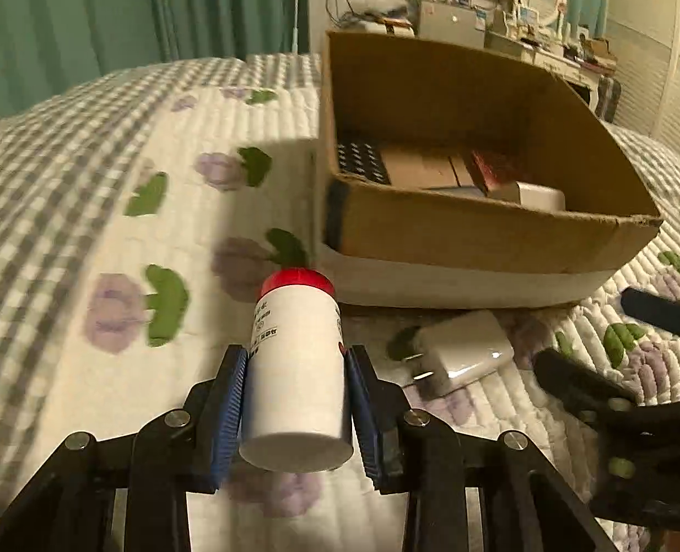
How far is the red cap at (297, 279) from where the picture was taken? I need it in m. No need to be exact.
About 0.13 m from the camera.
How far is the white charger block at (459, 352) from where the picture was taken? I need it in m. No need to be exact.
About 0.18 m from the camera.
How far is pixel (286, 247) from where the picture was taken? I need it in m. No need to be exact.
About 0.22 m from the camera.
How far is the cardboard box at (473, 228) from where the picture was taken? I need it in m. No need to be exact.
About 0.14 m from the camera.
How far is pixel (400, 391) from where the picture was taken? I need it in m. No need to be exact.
About 0.10 m from the camera.
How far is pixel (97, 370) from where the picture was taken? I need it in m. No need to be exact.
About 0.12 m from the camera.
